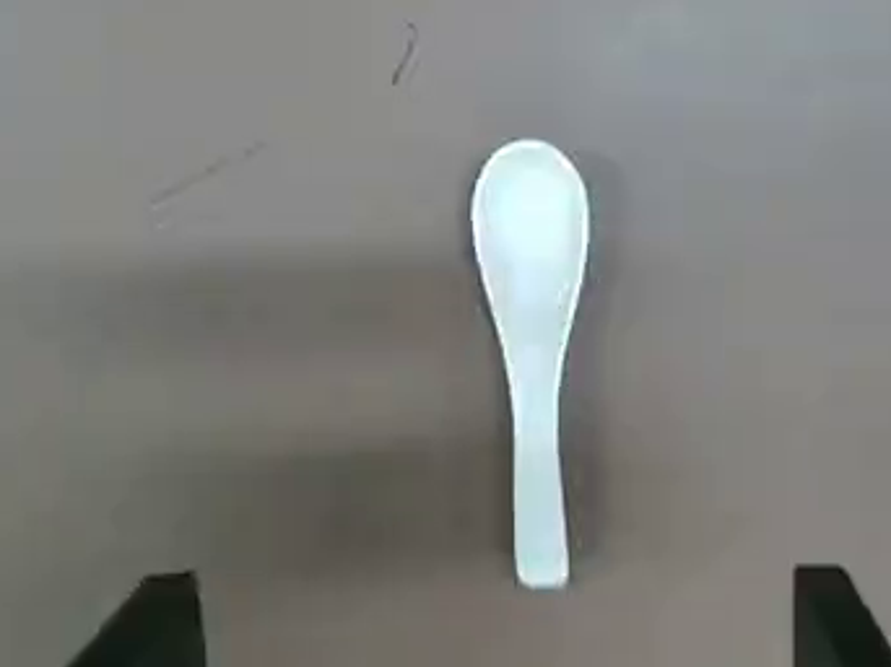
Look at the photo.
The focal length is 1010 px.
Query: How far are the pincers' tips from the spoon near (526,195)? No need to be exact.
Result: 167 mm
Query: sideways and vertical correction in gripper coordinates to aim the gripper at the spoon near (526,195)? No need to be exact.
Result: left 3 mm / up 45 mm
